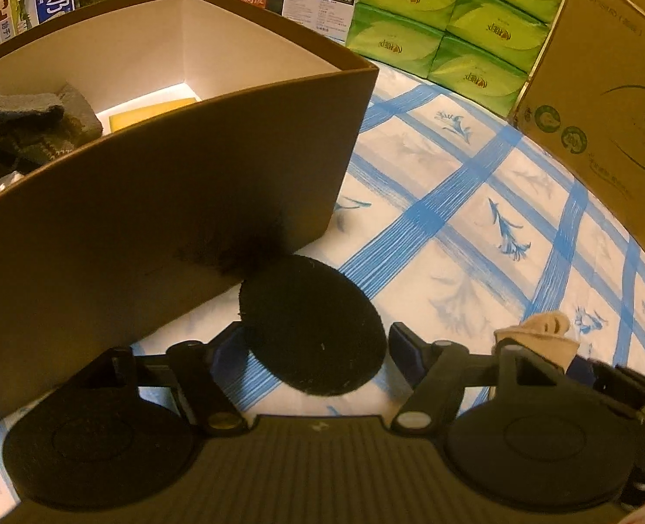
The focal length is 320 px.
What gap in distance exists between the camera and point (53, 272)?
0.081 meters

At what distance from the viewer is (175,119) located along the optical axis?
78 mm

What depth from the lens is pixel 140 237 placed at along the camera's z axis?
0.332 ft

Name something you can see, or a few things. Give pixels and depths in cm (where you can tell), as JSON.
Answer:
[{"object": "blue-checked cloth", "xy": [460, 216], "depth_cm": 24.4}, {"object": "brown open box", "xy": [177, 182], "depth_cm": 9.6}, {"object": "yellow sponge", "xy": [151, 113]}, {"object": "grey-green knit cloth", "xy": [30, 125]}]

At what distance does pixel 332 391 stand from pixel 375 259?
0.293 feet

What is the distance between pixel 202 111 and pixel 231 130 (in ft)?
0.046

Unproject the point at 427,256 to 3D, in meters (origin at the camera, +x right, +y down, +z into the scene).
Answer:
(0.073, -0.004, 0.216)

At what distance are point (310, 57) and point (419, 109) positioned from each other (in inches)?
9.14

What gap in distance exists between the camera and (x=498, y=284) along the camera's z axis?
214mm

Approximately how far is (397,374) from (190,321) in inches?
4.56

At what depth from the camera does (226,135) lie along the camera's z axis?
96 millimetres

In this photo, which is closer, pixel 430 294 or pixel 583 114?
pixel 430 294

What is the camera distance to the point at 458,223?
0.239 m

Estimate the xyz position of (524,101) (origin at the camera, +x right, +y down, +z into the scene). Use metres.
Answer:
(0.283, -0.220, 0.345)

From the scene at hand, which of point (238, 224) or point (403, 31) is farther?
point (403, 31)

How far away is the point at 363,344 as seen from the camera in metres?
0.160

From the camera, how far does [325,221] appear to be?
19.5 centimetres

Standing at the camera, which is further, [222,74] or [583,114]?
[583,114]
